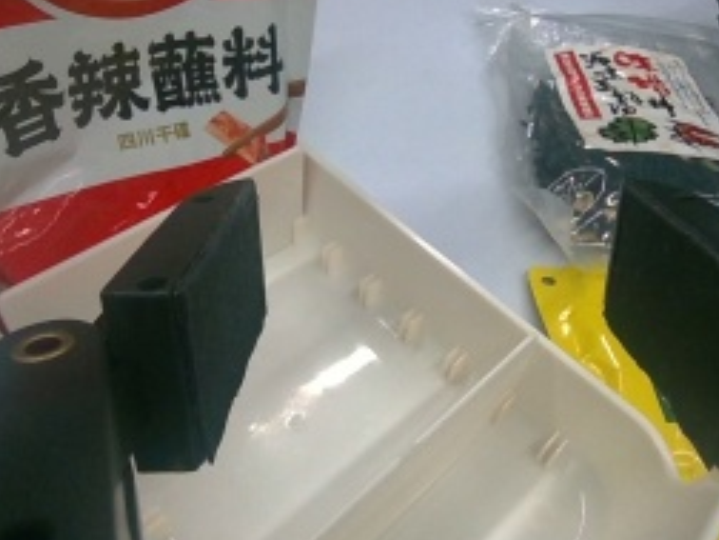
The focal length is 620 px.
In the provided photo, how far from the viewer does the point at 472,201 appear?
1.099ft

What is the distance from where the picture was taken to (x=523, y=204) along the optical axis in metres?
0.336

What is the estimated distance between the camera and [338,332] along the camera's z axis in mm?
271

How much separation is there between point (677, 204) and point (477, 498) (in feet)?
0.549

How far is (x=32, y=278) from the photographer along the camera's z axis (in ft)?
0.682

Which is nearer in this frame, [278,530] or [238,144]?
[278,530]

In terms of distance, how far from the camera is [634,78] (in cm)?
38.1

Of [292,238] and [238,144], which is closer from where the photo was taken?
[238,144]

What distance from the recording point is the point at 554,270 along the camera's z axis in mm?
301

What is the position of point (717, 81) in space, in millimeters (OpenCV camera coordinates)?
(243, -128, 400)

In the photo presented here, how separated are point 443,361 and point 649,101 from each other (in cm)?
22.7

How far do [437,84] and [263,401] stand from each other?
9.83 inches

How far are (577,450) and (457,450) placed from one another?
0.044m

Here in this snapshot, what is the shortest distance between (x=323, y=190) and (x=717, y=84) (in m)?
0.300

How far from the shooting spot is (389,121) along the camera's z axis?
14.72 inches

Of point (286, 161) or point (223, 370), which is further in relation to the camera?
point (286, 161)

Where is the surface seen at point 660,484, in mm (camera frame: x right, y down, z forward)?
(94, 67, 188)

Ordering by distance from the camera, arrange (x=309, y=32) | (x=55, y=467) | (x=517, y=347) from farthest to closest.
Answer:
(x=309, y=32) > (x=517, y=347) > (x=55, y=467)

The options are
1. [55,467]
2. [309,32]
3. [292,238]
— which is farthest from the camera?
[292,238]

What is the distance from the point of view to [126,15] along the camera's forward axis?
203 mm

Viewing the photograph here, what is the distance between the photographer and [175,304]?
75mm

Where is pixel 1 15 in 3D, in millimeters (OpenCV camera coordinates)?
(-98, -70, 174)

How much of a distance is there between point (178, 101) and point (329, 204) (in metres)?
0.076
